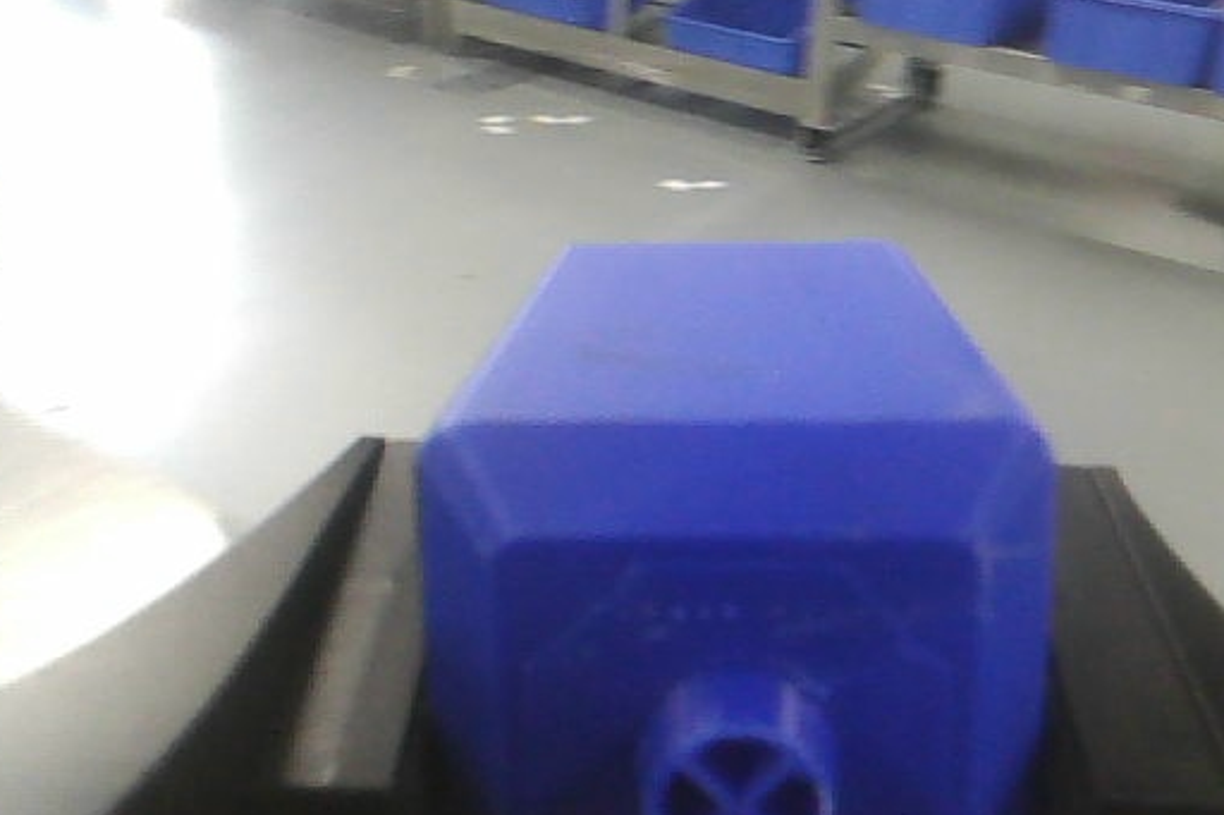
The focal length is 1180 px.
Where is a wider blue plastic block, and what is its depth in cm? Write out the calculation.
Pixel: (737, 493)
Endpoints: (426, 574), (1048, 574)
Size in pixels = 1048 − 426 = 622 px
Physical size ≈ 4.3 cm
Distance = focal length × physical size / size in pixels = 1180 × 4.3 / 622 = 8.2 cm
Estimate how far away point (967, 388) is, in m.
0.088
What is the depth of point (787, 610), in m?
0.078
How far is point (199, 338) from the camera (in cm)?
220.2
